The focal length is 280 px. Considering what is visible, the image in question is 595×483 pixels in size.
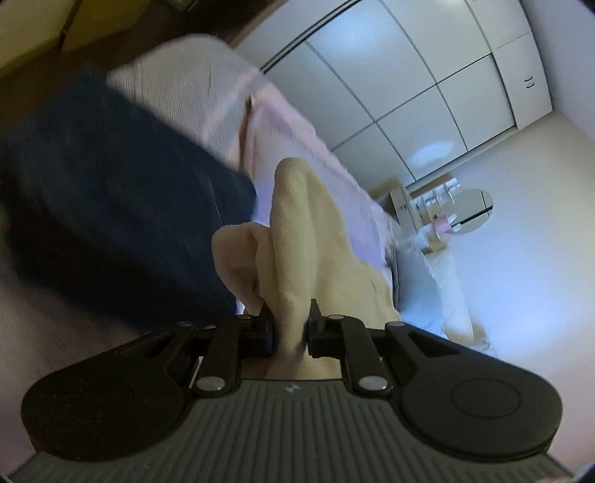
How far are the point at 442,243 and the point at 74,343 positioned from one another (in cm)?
219.7

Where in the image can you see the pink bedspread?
(290,130)

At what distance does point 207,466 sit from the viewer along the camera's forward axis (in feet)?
0.117

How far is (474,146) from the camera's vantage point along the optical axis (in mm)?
2073

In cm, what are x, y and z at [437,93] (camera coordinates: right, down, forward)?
(117.2, -118.2, 172.8)

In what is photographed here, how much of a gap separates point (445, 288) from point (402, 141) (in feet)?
4.229

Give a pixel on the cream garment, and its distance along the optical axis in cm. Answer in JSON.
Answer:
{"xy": [297, 237], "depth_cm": 13.3}

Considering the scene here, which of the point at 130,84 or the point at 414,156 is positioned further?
the point at 414,156

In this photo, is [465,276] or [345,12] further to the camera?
[465,276]

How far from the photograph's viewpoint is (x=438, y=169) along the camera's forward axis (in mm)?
2308

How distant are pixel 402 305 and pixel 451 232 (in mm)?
1149

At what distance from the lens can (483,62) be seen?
1425 millimetres

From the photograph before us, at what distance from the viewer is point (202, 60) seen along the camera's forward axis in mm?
717

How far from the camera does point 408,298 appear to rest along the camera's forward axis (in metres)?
1.131

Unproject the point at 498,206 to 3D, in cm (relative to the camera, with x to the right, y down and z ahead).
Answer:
(170.0, -29.2, 176.8)

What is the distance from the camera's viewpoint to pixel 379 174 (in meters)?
2.402

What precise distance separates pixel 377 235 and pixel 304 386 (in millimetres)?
1037

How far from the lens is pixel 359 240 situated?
895 mm

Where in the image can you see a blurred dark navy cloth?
[111, 207]

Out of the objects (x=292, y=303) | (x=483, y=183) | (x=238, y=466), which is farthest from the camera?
(x=483, y=183)
